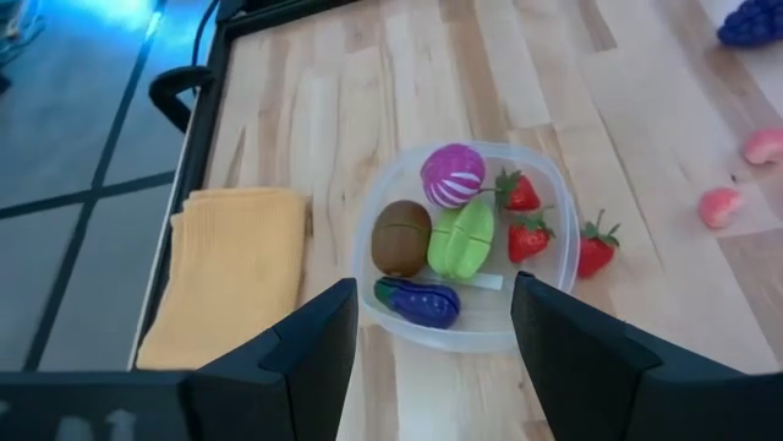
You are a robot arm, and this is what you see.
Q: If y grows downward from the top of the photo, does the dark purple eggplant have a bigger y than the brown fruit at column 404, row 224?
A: yes
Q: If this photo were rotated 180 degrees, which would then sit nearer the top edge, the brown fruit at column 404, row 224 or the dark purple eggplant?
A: the dark purple eggplant
